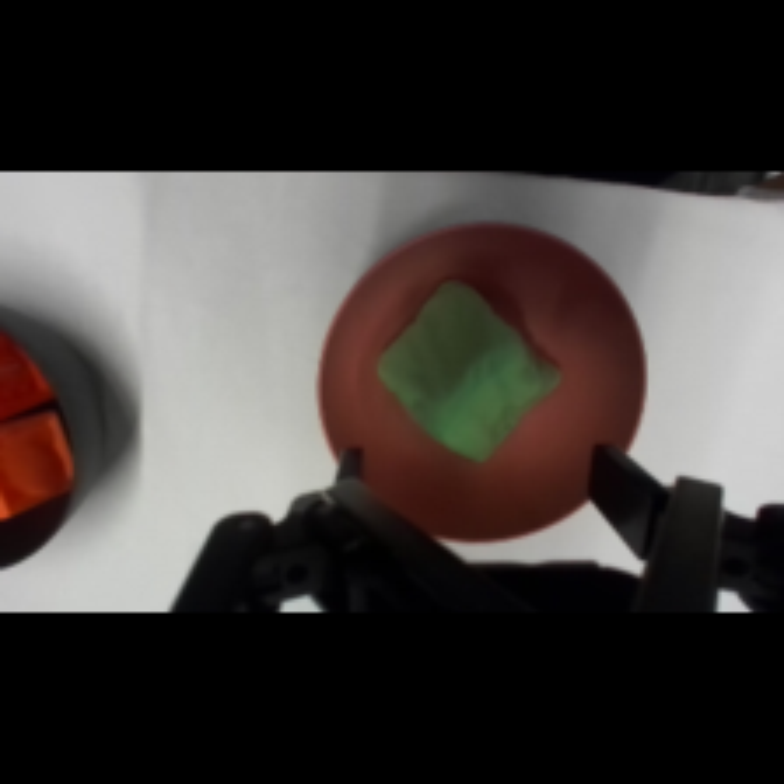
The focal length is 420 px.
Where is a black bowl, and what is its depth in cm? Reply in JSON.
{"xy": [78, 428], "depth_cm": 24.6}
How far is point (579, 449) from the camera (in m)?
0.26
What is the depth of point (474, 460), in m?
0.28
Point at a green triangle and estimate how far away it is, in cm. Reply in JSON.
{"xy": [467, 393], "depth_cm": 24.0}
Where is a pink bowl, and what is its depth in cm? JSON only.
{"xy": [596, 334], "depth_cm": 24.3}
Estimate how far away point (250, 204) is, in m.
0.27
